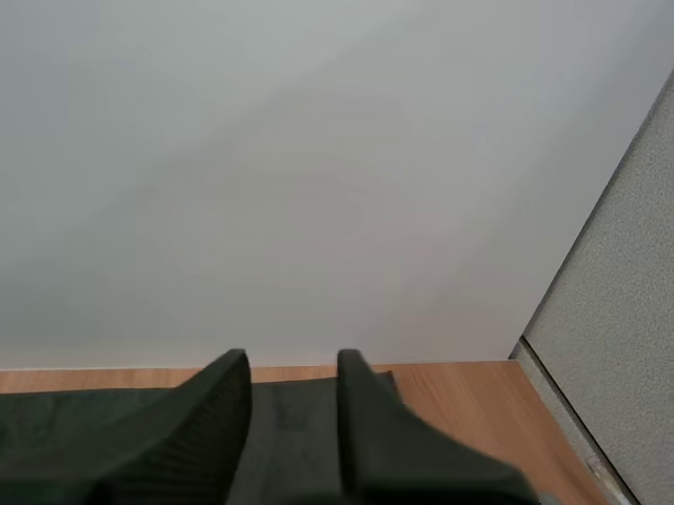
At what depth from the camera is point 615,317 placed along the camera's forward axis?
46.9 cm

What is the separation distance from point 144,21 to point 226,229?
0.18 m

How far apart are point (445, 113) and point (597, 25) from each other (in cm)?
14.0

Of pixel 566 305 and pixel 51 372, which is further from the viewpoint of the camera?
pixel 566 305

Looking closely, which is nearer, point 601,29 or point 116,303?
point 601,29

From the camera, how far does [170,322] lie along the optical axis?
465 millimetres

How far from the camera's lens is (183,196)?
0.37m

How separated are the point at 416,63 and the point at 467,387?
1.393 ft

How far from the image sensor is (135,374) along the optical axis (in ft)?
1.64

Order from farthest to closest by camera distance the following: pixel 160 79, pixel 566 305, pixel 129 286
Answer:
pixel 566 305
pixel 129 286
pixel 160 79

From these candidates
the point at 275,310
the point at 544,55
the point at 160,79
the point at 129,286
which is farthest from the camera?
the point at 275,310

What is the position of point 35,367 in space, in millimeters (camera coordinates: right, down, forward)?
(-361, 132, 477)

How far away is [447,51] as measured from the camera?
0.33 m

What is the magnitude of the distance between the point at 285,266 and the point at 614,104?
361mm

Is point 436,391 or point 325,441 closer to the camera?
point 325,441

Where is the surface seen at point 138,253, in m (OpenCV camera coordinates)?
(-0.201, -0.003, 0.403)

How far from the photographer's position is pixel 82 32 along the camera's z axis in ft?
0.93

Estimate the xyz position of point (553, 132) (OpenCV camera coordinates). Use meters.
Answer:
(0.205, -0.121, 0.393)

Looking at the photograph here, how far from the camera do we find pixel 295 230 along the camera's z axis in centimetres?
41.5

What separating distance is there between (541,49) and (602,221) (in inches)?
9.58

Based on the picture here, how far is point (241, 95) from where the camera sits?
0.33 meters

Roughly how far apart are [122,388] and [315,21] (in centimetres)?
44.6

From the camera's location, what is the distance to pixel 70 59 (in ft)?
0.96
